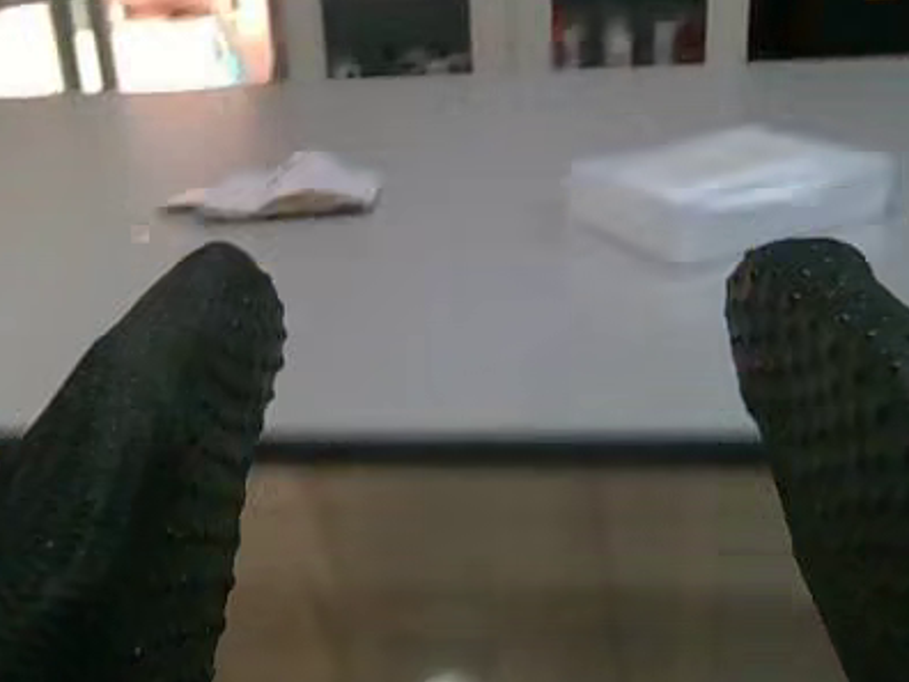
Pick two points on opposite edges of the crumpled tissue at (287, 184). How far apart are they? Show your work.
Physical span ≈ 12.9 cm
Edge pixels: (181, 193), (378, 178)
Span in the image = √((378 - 181)² + (193 - 178)²) = 198 px
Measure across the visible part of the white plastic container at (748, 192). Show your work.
Physical span ≈ 16.0 cm
Edge pixels: (586, 227), (896, 161)
Span in the image = √((896 - 586)² + (227 - 161)²) = 317 px
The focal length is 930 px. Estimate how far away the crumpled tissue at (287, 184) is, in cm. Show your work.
Depth = focal length · physical span / span in the image = 930 · 12.9 / 198 = 60.6 cm
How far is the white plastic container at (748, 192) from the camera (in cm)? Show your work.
Depth = focal length · physical span / span in the image = 930 · 16.0 / 317 = 46.9 cm
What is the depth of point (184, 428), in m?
0.073
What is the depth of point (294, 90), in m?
0.896
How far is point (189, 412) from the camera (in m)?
0.074
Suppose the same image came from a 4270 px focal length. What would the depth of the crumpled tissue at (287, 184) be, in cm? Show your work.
Depth = focal length · physical span / span in the image = 4270 · 12.9 / 198 = 278.2 cm
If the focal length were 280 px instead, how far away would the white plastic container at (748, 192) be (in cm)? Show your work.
Depth = focal length · physical span / span in the image = 280 · 16.0 / 317 = 14.1 cm
